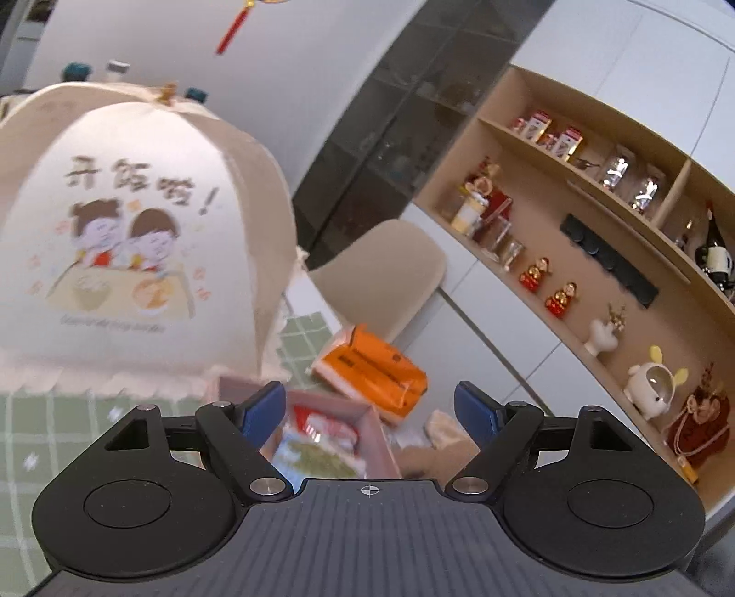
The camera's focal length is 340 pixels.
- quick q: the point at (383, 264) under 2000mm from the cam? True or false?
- True.
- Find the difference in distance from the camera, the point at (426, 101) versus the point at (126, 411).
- About 1155mm.
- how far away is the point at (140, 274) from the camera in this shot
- About 296mm.
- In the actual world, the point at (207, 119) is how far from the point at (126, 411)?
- About 428mm.
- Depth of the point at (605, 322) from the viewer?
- About 1063mm.
